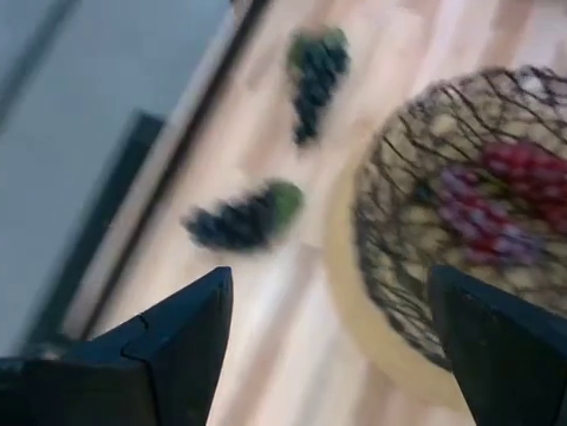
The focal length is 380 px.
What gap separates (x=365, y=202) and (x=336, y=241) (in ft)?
0.293

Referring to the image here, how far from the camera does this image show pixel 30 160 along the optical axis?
1.622 meters

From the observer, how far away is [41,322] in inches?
31.68

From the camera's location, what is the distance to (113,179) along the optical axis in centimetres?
86.1

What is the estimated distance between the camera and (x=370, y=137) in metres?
0.502

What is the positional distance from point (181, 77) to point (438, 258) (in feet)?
4.727

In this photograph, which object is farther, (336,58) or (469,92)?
(336,58)

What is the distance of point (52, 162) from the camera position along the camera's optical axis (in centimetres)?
159.8

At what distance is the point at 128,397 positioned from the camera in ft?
0.173

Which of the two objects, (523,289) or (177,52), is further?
(177,52)

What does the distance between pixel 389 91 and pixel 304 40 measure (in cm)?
13.2

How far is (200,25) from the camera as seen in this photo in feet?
5.429

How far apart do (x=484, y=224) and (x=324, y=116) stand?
0.246 m

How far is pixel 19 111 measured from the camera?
1.700 metres

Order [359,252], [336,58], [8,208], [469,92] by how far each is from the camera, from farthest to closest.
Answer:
[8,208] → [336,58] → [469,92] → [359,252]

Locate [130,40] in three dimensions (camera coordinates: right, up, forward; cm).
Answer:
(-67.2, 75.6, 169.8)

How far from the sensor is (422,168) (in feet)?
1.513

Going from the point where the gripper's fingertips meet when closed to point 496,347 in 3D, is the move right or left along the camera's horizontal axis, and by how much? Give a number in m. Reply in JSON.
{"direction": "right", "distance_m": 0.029}

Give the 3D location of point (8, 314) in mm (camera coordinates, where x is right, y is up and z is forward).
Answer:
(-1038, -382, 1458)

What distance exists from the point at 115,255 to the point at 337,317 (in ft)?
0.977

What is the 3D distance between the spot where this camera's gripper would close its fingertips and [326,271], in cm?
36.3

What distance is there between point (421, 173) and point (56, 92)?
1758mm

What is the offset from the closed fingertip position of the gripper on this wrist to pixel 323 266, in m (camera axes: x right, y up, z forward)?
(0.036, -0.046, 0.359)

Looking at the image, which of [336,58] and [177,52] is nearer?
[336,58]

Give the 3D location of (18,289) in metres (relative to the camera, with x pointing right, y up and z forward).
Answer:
(-1.015, -0.292, 1.477)

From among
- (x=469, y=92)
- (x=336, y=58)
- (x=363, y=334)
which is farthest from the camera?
(x=336, y=58)

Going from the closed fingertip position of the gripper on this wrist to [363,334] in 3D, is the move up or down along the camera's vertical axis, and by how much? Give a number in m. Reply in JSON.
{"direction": "down", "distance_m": 0.120}
